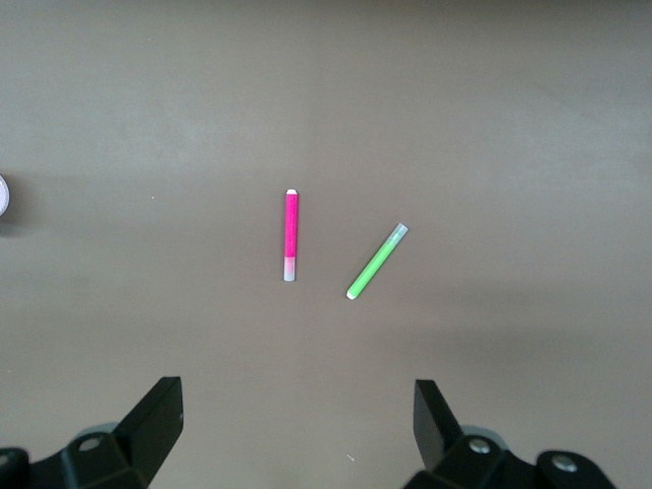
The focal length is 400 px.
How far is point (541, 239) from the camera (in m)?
0.578
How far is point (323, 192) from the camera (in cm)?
57.4
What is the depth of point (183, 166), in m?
0.572
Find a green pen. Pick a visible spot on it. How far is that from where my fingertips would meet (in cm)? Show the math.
Where the fingertips would meet: at (302, 389), depth: about 16.4 cm
Green pen: at (397, 234), depth: about 57.4 cm
Ahead = object depth - fingertip depth = 57.4 - 16.4 = 41.0 cm
Right of the fingertips: about 11.1 cm
Down from the fingertips: about -7.6 cm
Total distance = sqrt(ahead^2 + right^2 + down^2) = sqrt(41.0^2 + 11.1^2 + (-7.6)^2) = 43.2 cm
